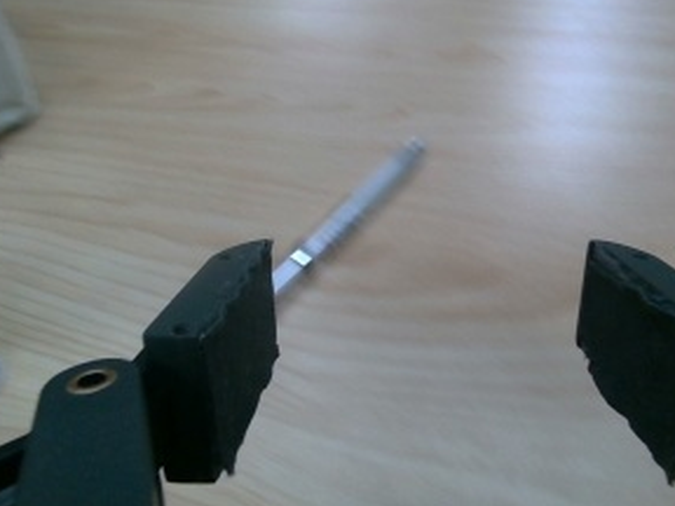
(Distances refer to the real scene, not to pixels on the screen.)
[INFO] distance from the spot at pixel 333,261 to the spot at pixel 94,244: 4.6 inches
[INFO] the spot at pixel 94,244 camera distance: 9.9 inches
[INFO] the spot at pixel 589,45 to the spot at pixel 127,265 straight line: 11.5 inches
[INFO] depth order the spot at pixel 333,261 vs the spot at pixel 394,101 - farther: the spot at pixel 394,101
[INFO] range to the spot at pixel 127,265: 9.5 inches
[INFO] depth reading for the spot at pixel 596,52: 11.6 inches
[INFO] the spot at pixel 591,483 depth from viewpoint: 6.1 inches
